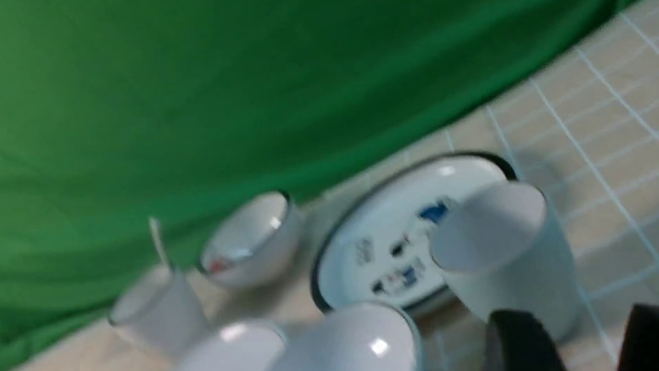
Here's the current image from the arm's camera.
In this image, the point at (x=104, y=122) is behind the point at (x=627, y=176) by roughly 10.1 inches.
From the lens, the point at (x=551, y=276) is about 13.5 inches away.
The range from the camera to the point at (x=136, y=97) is 26.9 inches.
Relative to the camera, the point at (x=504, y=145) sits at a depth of 22.6 inches.
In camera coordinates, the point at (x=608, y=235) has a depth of 16.2 inches.
